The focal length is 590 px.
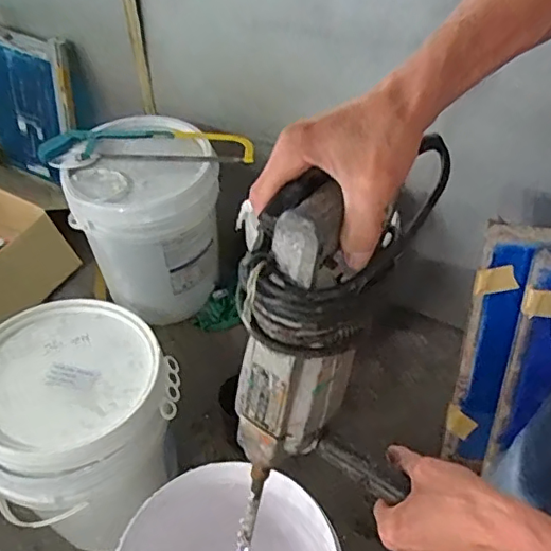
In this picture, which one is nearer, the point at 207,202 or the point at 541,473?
the point at 541,473

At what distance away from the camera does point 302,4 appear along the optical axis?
1.041 m

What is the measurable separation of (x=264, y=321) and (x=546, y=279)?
76.6cm

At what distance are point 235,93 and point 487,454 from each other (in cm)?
88.9

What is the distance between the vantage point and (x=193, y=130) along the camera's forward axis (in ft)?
4.478

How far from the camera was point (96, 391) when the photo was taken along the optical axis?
91.2 cm

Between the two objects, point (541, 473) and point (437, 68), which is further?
point (541, 473)

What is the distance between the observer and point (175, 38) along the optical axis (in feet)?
4.029

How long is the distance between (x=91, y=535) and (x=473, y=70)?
1.131 metres

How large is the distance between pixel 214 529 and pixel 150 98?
96.0 cm

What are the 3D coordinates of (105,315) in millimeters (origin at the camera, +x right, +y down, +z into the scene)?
(-299, 70, 1036)

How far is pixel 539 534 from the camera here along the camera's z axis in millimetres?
365

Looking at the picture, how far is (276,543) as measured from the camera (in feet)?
3.644

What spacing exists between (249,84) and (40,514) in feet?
2.848

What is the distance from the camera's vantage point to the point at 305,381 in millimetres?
433

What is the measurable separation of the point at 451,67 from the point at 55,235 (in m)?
1.359

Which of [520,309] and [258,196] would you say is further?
[520,309]

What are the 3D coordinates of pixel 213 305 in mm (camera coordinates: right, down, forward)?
(-165, 80, 1563)

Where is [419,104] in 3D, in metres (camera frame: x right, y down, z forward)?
(0.087, -0.104, 0.358)

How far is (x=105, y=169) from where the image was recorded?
128.5 cm

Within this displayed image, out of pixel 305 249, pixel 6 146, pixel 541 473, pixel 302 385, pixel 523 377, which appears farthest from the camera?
pixel 6 146

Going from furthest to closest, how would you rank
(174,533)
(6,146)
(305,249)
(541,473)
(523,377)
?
(6,146)
(523,377)
(174,533)
(541,473)
(305,249)

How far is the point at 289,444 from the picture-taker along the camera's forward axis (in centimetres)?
48.2
